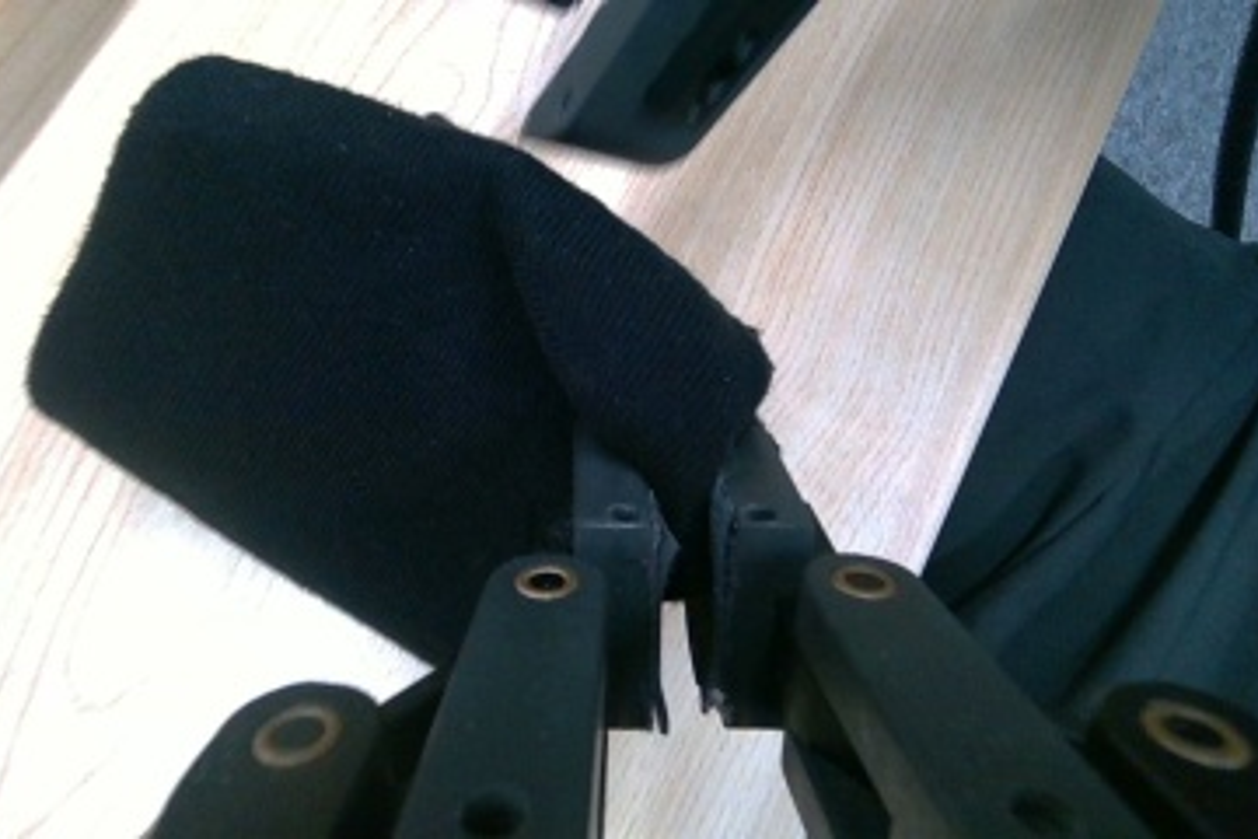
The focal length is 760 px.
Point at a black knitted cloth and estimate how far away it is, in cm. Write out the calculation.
Location: (351, 368)
Edge pixels: (107, 180), (701, 548)
Apparent span = sqrt((701 - 107)**2 + (548 - 180)**2) = 699 px
True span ~ 8.5 cm
Distance from the camera = focal length * true span / apparent span = 760 * 8.5 / 699 = 9.2 cm
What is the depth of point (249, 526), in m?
0.105
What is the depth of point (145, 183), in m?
0.092
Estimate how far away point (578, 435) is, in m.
0.095
